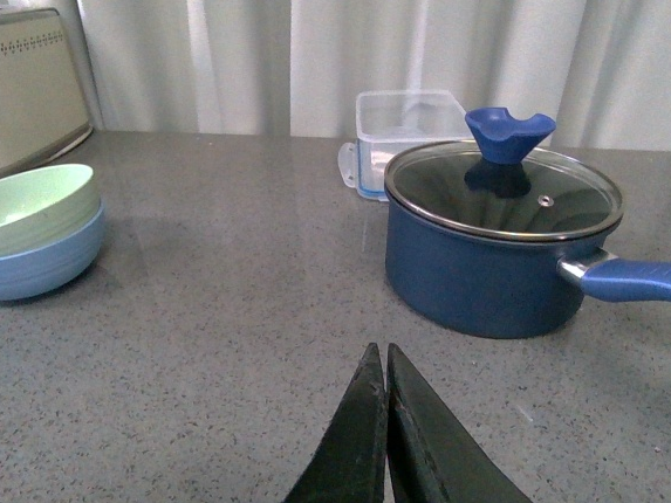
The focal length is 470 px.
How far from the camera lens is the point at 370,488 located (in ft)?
0.202

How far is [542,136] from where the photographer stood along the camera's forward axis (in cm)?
29.7

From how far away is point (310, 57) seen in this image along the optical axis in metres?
0.643

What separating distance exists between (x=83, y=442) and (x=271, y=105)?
0.561 metres

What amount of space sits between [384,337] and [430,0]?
467 millimetres

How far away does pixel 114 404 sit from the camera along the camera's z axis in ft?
0.889

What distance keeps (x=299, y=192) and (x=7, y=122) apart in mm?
349

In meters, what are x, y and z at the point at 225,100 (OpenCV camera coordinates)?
(-0.163, -0.224, 0.685)

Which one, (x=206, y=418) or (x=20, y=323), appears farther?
(x=20, y=323)

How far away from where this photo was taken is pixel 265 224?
18.35 inches

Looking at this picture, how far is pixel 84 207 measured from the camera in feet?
1.126

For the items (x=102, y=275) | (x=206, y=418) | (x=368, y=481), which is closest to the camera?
(x=368, y=481)

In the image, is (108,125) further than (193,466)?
Yes

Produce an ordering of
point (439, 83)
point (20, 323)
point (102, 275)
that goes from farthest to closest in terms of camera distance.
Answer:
point (439, 83), point (102, 275), point (20, 323)

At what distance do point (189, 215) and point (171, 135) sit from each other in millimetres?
297

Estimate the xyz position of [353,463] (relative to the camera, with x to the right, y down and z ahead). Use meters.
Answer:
(0.002, 0.030, 0.066)

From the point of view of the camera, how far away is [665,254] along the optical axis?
42.4 centimetres

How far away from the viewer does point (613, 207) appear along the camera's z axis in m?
0.302

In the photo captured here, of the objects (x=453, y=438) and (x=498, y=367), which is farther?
(x=498, y=367)

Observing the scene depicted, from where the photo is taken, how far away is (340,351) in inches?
12.18

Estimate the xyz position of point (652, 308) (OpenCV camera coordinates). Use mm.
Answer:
(237, 42, 347)

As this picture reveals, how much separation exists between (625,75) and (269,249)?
1.791 ft

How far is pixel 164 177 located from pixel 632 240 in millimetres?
523
